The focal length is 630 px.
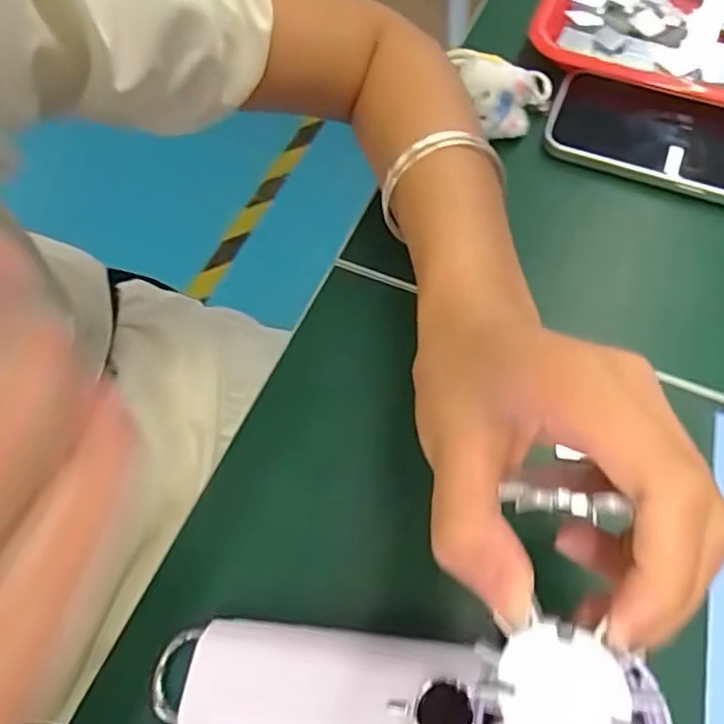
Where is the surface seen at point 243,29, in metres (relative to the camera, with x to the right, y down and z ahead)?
(-0.049, -0.138, 0.257)

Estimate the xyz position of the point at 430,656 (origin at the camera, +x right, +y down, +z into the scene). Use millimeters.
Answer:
(28, 109, 253)

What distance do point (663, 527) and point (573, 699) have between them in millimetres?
49

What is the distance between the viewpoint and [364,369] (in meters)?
0.347

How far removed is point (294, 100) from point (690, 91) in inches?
9.88

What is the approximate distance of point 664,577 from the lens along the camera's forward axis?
5.55 inches

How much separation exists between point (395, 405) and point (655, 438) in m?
0.196

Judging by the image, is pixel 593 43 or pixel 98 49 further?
pixel 593 43

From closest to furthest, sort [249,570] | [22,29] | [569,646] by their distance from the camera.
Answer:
[569,646], [22,29], [249,570]

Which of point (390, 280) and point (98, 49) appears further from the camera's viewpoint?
point (390, 280)

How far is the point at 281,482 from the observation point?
321 mm

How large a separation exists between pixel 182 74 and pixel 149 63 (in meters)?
0.017

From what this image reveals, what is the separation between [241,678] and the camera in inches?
10.60

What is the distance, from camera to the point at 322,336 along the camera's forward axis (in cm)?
36.0

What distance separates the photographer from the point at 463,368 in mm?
200

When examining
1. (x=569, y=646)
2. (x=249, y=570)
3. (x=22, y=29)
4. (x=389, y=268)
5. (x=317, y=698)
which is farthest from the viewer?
(x=389, y=268)

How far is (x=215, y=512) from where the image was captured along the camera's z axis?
1.057 feet

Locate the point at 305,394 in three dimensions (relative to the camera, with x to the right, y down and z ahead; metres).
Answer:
(-0.028, 0.015, 0.346)

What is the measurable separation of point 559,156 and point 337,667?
0.972 feet

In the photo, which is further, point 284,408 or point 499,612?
point 284,408

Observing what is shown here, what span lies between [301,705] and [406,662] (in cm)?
4.2

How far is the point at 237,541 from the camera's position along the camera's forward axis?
1.042 ft

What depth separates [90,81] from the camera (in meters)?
0.227
